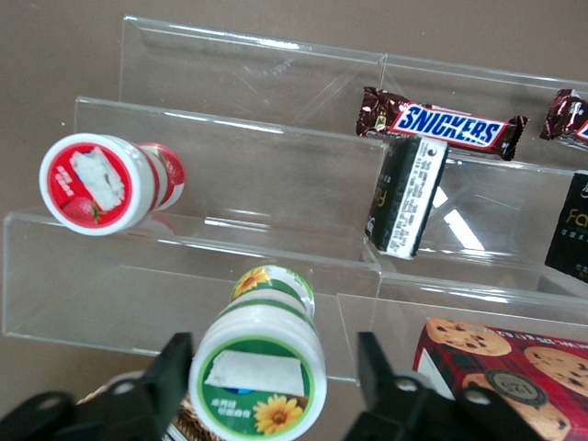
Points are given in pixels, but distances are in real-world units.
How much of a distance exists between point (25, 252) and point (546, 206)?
0.44 meters

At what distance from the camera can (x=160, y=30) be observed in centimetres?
33.2

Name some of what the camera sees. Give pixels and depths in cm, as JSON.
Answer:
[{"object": "red plaid cookie box", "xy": [500, 372], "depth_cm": 16.8}]

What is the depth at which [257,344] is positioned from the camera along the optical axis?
0.14 m

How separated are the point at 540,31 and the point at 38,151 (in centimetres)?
50.2

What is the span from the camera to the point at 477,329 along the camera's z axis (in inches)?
8.35

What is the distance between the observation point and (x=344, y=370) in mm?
233

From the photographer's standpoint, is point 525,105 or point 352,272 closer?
point 352,272

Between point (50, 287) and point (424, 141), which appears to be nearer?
point (424, 141)

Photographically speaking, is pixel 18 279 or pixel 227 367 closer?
pixel 227 367

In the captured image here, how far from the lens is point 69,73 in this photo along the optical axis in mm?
339

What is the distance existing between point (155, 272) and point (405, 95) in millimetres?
283

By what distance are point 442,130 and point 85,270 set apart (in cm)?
30.7

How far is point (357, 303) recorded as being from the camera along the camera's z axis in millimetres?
231

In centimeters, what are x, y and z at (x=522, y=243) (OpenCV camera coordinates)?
(22.5, 2.2, 35.3)

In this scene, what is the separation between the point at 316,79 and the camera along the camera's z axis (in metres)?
0.34

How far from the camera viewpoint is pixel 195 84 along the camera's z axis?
0.34 meters

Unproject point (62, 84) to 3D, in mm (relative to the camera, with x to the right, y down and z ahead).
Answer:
(-229, -133, 340)
